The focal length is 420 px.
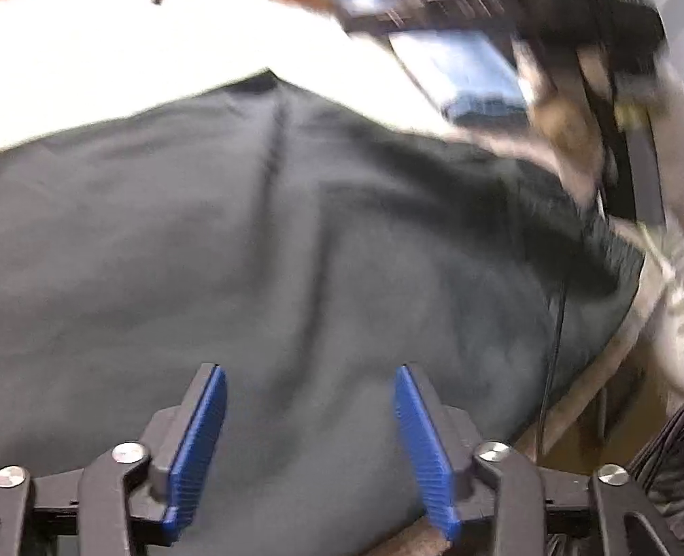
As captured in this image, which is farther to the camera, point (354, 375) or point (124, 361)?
point (354, 375)

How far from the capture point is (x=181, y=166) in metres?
0.218

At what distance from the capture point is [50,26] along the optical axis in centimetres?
26.4

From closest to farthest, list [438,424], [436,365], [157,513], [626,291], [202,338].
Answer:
[157,513], [438,424], [202,338], [436,365], [626,291]

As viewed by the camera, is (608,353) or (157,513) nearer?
(157,513)

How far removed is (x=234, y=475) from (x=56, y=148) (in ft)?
0.675

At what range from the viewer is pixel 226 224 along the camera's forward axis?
21.1 cm

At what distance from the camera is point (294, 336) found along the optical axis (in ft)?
0.655

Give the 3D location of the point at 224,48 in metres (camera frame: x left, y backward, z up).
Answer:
(0.107, -0.336, 0.213)

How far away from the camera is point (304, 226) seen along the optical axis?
233 millimetres

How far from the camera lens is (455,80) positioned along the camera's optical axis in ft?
1.382

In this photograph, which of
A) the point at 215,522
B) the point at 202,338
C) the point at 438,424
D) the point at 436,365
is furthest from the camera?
the point at 436,365

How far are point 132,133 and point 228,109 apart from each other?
0.070 meters

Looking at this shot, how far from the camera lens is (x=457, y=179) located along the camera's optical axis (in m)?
0.295

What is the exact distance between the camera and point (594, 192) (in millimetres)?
163

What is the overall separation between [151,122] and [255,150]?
0.069 meters

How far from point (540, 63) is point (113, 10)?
15.64 inches

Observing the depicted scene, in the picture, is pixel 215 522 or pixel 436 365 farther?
pixel 436 365

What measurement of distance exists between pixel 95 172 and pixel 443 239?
0.737ft

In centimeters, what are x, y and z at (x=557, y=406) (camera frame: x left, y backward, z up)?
(-17.0, -28.6, -10.1)

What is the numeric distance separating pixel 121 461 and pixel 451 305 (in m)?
0.220

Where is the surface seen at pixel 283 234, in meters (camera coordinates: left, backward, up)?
(0.032, -0.225, 0.024)

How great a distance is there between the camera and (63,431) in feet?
0.419
